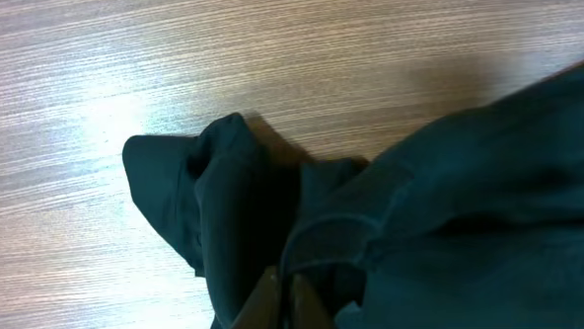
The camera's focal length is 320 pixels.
From where the picture was taken, point (51, 180) is about 30.9 centimeters away.
Relative to the camera, point (562, 44) sits at a depth of 30.6 centimeters.
From the lens, point (292, 21) is about 29.9 centimeters away.
From the lens, point (366, 250) is about 28.1 centimeters away.
